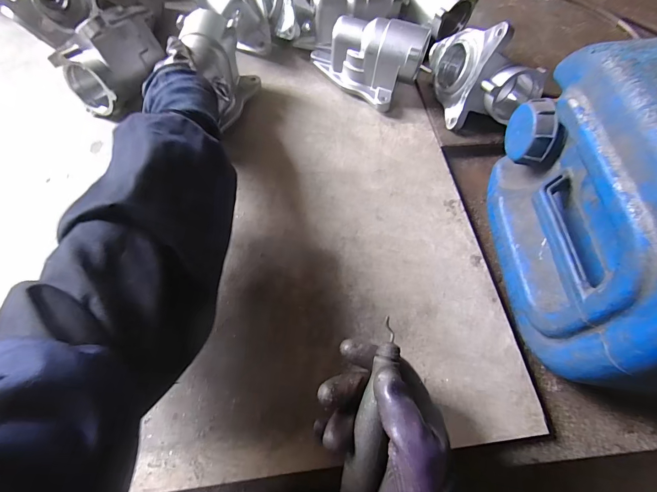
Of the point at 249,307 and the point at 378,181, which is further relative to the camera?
the point at 378,181

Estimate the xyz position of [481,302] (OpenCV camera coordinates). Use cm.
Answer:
(17.4, 6.4, 40.2)

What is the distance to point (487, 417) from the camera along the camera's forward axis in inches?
13.40

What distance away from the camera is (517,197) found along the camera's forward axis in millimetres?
410

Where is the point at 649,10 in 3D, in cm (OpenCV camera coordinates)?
(67.1, -49.2, 73.9)

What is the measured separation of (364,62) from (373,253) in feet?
0.976

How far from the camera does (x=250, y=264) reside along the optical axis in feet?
1.322

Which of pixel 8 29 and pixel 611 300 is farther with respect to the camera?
pixel 8 29

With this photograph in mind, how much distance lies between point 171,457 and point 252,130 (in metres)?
0.404

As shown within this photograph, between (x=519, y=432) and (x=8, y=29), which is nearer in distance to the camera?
(x=519, y=432)

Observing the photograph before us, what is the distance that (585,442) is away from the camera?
1.150ft

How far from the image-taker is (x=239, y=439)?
319mm

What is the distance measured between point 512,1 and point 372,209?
1.958ft

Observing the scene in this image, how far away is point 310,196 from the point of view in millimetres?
462

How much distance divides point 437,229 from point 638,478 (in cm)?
87.8

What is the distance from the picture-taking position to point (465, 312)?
1.297 ft

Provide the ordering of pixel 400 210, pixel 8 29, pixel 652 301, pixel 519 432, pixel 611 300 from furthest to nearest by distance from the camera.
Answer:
1. pixel 8 29
2. pixel 400 210
3. pixel 519 432
4. pixel 611 300
5. pixel 652 301

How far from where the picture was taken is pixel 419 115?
54.9 cm

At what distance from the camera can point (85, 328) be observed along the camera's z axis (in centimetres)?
19.1

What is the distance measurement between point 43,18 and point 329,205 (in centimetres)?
46.1

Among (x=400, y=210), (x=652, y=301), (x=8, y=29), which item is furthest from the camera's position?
(x=8, y=29)

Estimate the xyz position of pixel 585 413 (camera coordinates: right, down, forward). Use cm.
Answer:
(26.3, 17.1, 36.2)

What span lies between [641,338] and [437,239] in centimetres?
22.4
